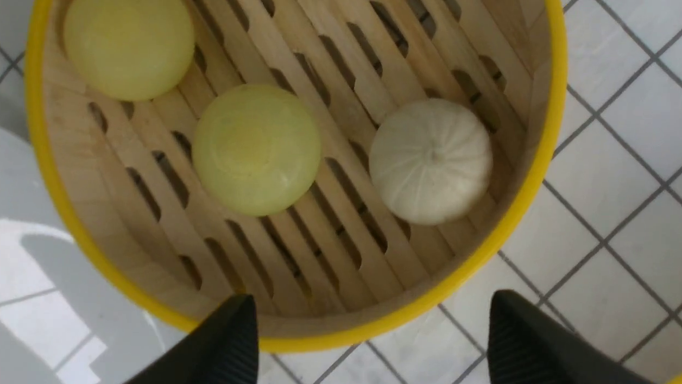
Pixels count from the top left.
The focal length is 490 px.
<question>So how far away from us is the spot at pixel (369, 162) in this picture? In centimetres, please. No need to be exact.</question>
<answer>~22 cm</answer>
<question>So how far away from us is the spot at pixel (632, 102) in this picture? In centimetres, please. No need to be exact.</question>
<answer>~26 cm</answer>
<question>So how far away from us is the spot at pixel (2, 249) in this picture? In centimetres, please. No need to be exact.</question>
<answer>~29 cm</answer>
